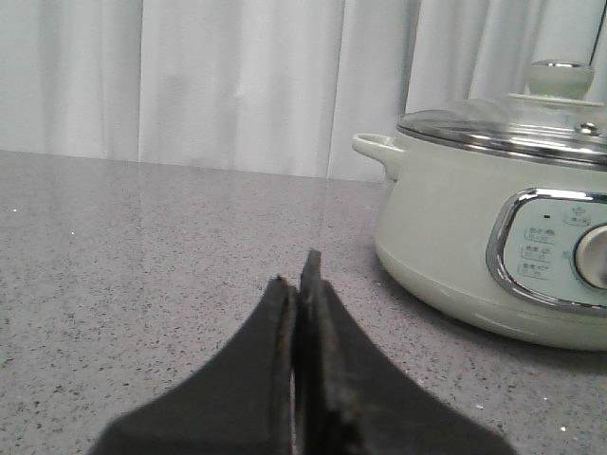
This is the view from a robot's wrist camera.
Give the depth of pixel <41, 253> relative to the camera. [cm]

Approximately 41.0 centimeters

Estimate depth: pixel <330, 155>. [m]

Approximately 0.784 meters

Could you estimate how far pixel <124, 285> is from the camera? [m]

Approximately 0.364 meters

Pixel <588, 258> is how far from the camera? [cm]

Approximately 27.1 centimeters

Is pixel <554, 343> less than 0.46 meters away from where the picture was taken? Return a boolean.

True

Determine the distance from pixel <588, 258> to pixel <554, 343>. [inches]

Approximately 2.7 inches

